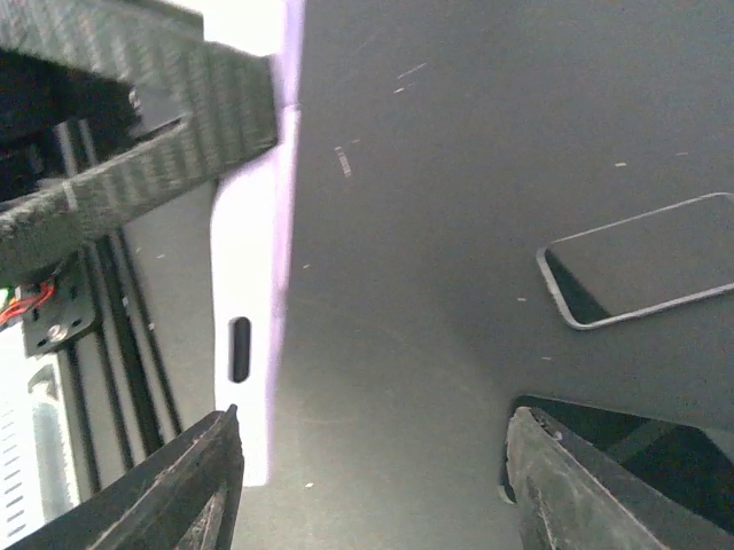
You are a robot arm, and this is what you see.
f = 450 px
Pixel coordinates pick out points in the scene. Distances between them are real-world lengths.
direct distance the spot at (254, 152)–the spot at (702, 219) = 0.366 meters
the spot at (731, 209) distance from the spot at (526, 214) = 0.141 meters
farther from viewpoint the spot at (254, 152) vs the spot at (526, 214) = the spot at (526, 214)
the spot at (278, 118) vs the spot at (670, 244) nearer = the spot at (278, 118)
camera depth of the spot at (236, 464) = 0.091 meters
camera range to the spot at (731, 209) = 0.324 meters
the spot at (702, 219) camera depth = 0.326 meters
